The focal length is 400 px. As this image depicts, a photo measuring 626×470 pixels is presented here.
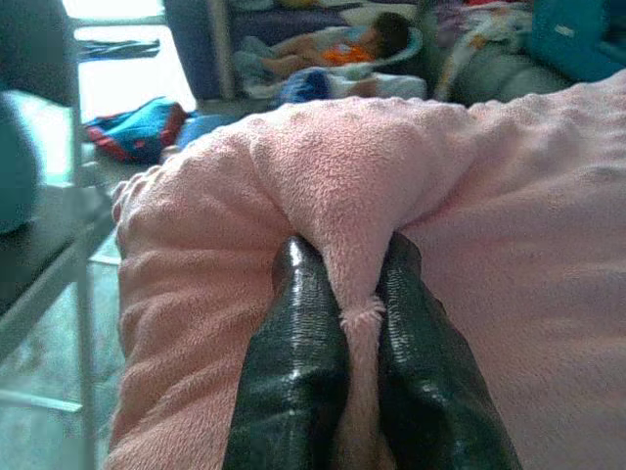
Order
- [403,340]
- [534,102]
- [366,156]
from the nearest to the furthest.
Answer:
[403,340]
[366,156]
[534,102]

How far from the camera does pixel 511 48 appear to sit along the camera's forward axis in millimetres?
1083

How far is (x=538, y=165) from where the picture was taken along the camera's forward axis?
0.129 meters

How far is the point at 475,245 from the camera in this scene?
108mm

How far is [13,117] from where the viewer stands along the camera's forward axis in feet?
1.643

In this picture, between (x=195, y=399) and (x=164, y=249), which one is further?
(x=164, y=249)

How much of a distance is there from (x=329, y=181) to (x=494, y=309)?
55 mm

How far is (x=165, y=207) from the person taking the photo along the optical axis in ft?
0.385

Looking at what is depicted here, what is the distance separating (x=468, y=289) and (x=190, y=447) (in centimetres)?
7.4

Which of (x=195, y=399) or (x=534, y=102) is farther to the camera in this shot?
(x=534, y=102)

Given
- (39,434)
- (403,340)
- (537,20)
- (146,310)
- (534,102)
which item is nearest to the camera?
(403,340)

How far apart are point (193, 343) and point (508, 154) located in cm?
11.2

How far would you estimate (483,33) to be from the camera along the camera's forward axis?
1131 mm

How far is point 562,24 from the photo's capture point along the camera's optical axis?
3.014 feet

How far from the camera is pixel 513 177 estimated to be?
4.83 inches

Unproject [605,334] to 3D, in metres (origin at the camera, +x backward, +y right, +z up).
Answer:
(-0.092, 0.067, -0.023)

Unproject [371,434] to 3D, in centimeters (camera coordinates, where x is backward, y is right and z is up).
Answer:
(-6.1, 0.8, -3.0)

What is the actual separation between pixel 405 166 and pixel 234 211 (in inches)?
2.00

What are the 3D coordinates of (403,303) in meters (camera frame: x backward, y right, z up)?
(-0.064, 0.014, -0.011)

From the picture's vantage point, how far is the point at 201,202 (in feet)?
0.378

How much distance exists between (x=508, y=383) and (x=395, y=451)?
0.126 feet

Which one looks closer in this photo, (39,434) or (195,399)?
(195,399)
